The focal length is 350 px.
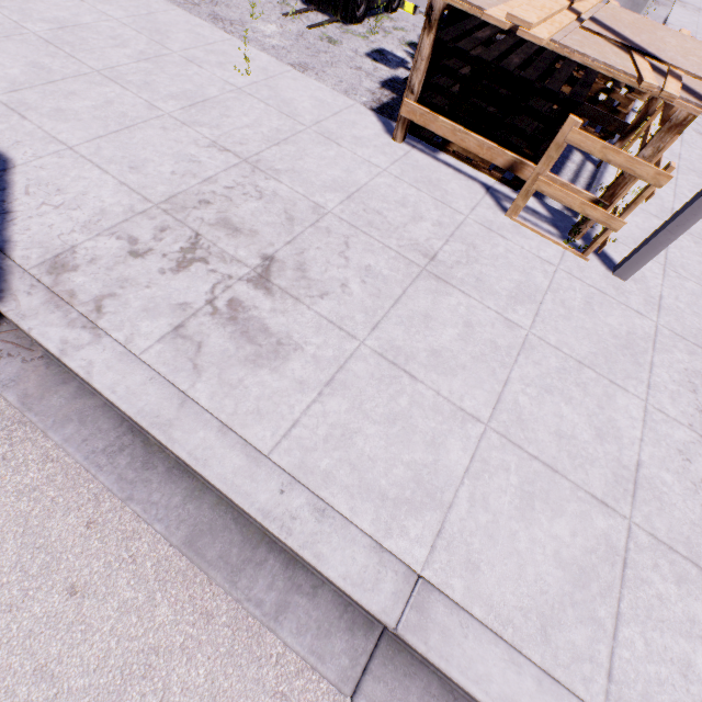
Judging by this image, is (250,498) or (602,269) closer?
(250,498)

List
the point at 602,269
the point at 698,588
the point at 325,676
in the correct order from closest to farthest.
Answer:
1. the point at 325,676
2. the point at 698,588
3. the point at 602,269

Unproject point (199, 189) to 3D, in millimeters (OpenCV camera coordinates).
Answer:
(-1624, -1729, 3752)

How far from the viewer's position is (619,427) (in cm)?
314

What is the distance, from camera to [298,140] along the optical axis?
4613 mm

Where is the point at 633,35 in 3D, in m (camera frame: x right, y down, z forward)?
(3.27, -3.65, 4.06)

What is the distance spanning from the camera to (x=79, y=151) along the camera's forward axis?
3.71m

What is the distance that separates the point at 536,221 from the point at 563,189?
65 cm

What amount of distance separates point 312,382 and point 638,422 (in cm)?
300

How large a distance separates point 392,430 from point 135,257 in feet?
8.84

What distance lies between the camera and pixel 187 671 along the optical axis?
1.99 metres

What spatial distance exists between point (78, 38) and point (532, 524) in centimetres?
799

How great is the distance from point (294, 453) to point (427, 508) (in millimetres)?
1007

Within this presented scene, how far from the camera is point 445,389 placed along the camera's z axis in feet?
9.86

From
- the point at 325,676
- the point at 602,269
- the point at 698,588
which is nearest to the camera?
the point at 325,676

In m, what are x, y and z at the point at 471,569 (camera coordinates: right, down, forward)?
(0.79, 1.44, 2.30)

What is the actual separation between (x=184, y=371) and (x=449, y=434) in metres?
2.10

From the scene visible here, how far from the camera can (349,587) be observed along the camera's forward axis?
2.11 metres

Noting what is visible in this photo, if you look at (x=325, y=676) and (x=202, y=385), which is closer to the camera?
(x=325, y=676)

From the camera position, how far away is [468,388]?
305 cm

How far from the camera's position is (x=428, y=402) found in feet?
9.54

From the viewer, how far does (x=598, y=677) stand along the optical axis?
6.97 ft

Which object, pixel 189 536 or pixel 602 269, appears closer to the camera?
pixel 189 536
